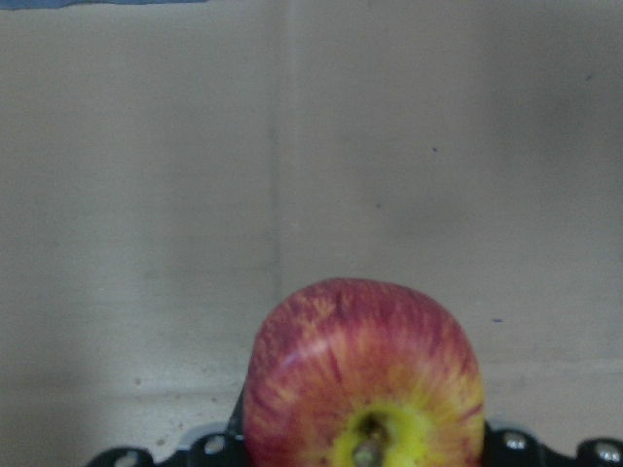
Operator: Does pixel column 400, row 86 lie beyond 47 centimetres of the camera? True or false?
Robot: false
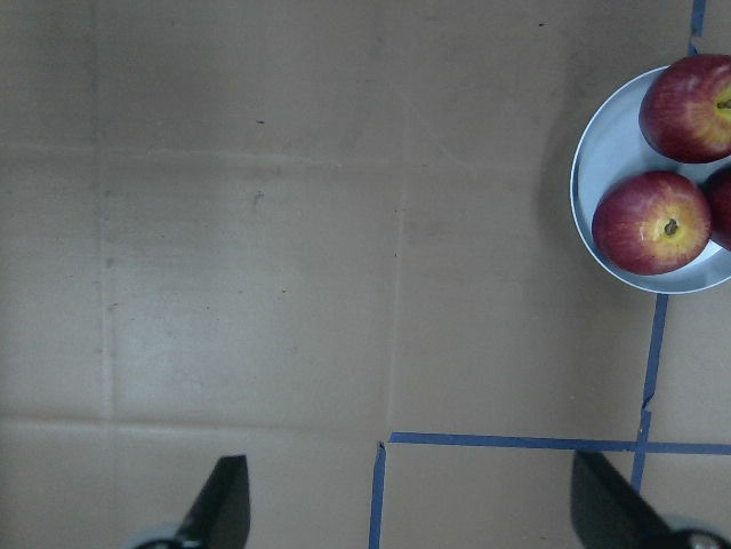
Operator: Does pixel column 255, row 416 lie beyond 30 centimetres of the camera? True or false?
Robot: true
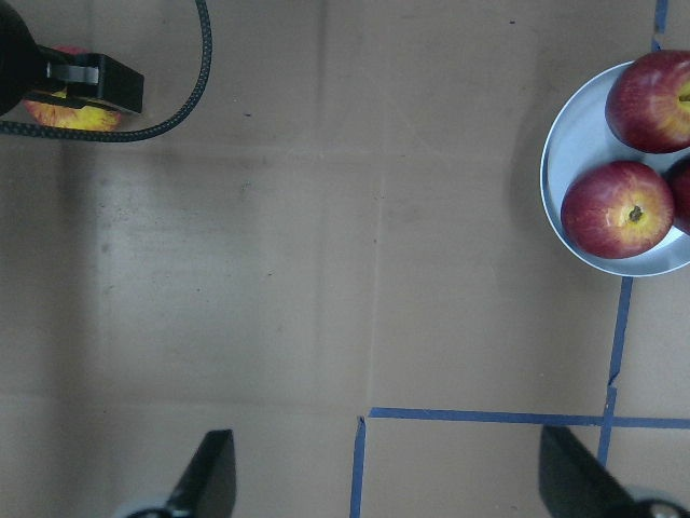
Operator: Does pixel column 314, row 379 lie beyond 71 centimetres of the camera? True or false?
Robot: false
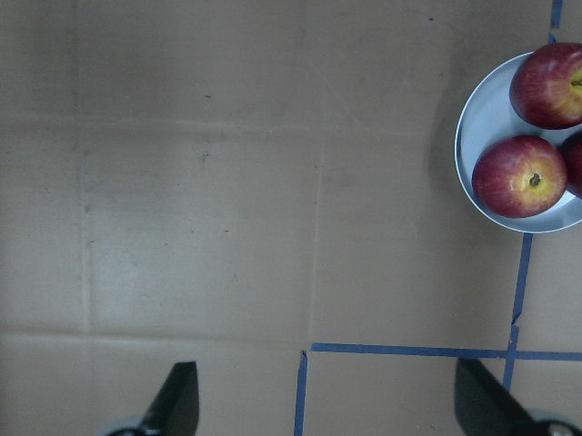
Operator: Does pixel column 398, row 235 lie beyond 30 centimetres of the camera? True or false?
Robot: true
